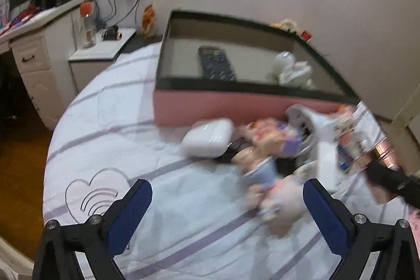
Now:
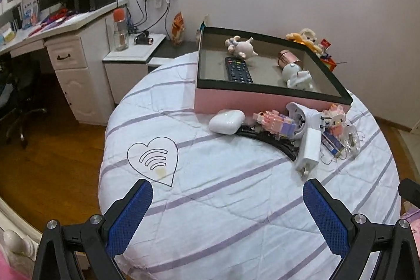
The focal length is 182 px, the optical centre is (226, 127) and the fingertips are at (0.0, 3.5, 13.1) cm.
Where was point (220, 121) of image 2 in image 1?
[199, 138]
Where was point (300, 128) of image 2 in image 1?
[305, 142]
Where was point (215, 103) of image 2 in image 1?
[186, 110]
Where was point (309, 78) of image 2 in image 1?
[309, 70]
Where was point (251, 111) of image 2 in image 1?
[238, 121]
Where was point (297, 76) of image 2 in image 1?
[293, 69]
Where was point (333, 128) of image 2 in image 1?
[340, 136]
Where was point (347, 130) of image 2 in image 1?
[355, 137]
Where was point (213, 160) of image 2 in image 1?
[187, 202]
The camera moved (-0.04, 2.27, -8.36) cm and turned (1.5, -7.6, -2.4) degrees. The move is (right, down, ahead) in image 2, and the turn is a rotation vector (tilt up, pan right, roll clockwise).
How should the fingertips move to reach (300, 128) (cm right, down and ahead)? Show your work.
Same point in image 1: (305, 142)
Lens distortion: small
With the camera's turn undone = (305, 142) rotated by (-1.5, 7.6, 2.4) degrees = (335, 152)
Shift in x = 335 - 300 = 35 px
Pixels from centre = 335 - 226 = 109 px
Depth = (focal length * move right - pixels from centre * move ahead) / shift = (182 * (-0.04) - 109 * (-8.36)) / 35 = (-7.28 - (-911.24)) / 35 = 903.96 / 35 = 25.8 cm
Right of the camera: about 11.2 cm
Down from the camera: about 0.1 cm
Offset = (right, down, depth) - fingertips = (11.2, 0.1, 25.8) - (0.0, 3.5, 13.1) = (11.2, -3.4, 12.7) cm
Between the fingers? no
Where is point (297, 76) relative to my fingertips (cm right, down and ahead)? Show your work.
Same point in image 1: (293, 69)
Lens distortion: small
With the camera's turn undone = (293, 69) rotated by (-1.5, 7.6, 2.4) degrees = (324, 74)
Shift in x = 324 - 297 = 27 px
Pixels from centre = 324 - 226 = 98 px
Depth = (focal length * move right - pixels from centre * move ahead) / shift = (182 * (-0.04) - 98 * (-8.36)) / 27 = (-7.28 - (-819.28)) / 27 = 812 / 27 = 30.1 cm
Right of the camera: about 12.9 cm
Down from the camera: about -9.1 cm
Offset = (right, down, depth) - fingertips = (12.9, -9.1, 30.1) - (0.0, 3.5, 13.1) = (12.9, -12.6, 17.0) cm
Between the fingers? no
